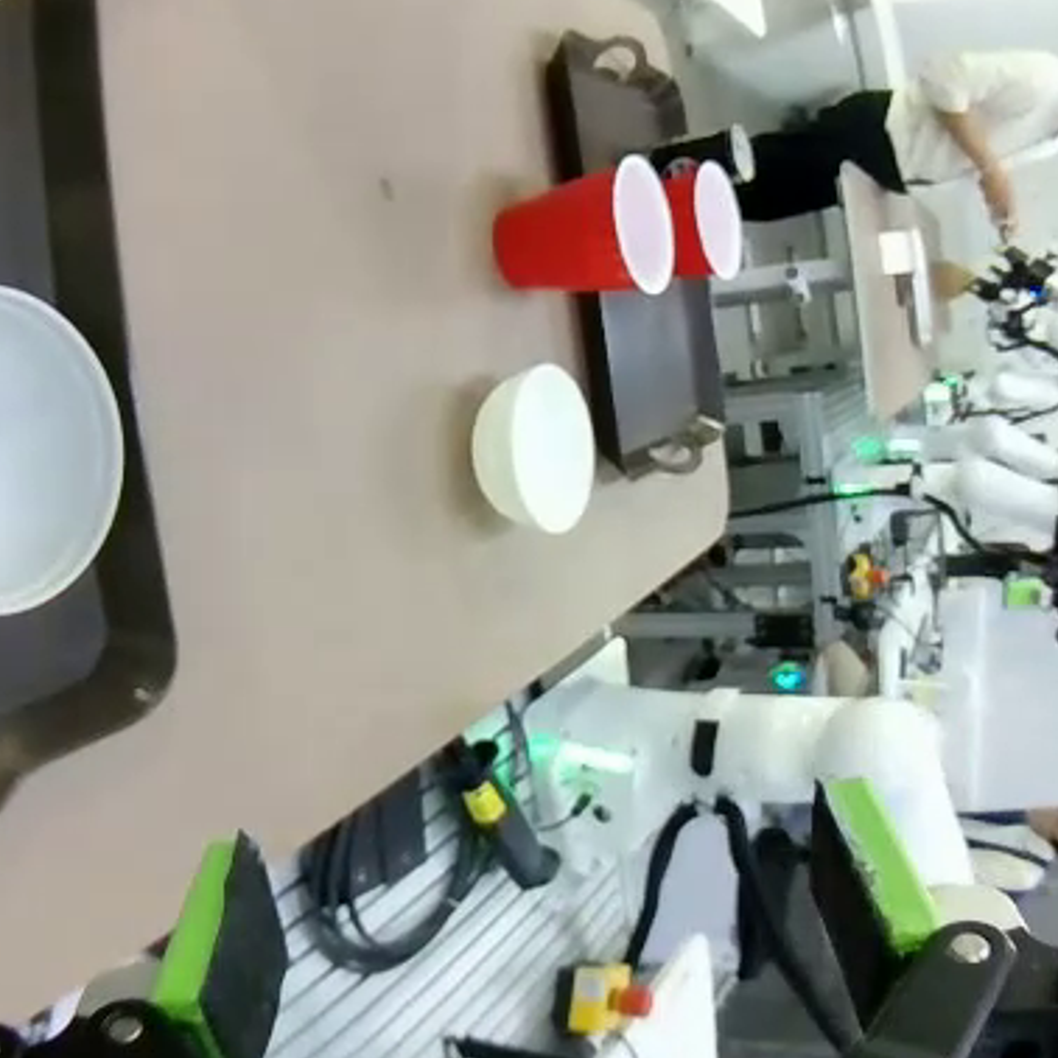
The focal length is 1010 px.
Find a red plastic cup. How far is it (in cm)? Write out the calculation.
Pixel: (594, 230)
Edge pixels: (496, 225), (670, 225)
Apparent size = 670 - 496 = 174 px
Actual size ≈ 13.0 cm
Distance from the camera = focal length × actual size / apparent size = 1010 × 13.0 / 174 = 75.5 cm
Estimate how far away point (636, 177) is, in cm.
71.1
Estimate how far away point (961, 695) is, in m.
2.67
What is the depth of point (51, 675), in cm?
39.9
